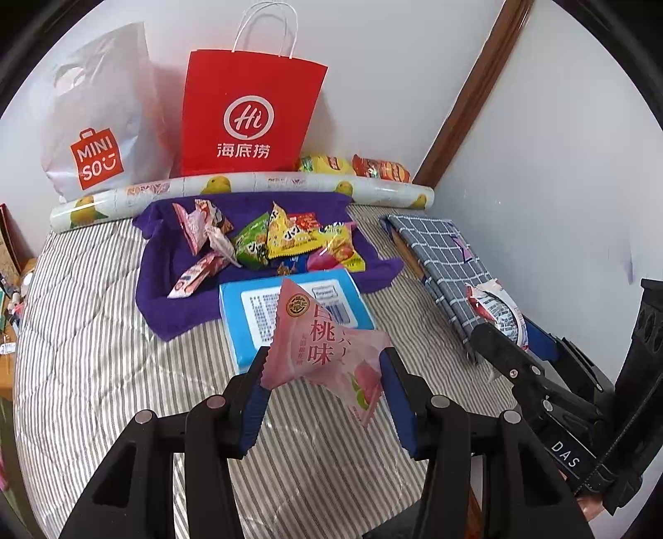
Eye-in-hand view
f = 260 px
Estimate depth: the red paper bag at (249,111). Reply in plain English.
It's roughly 32.7 cm from the lens.
How far is the printed paper roll at (249,185) from where the picture was taken? Reply in plain English.
The camera is 39.5 cm from the printed paper roll at (249,185).
Find the depth of the blue flat pack at (249,323). Reply in plain English.
23.2 cm or so.
Of the folded blue checked cloth at (444,260) and the pink peach-flavour snack packet at (327,351), which lies nearer to the camera? Reply in plain English.
The pink peach-flavour snack packet, it seems.
How far apart are the red paper bag at (249,111) and the pink peach-flavour snack packet at (327,351) in real space, point to point? Reply in plain English.
~40.2 cm
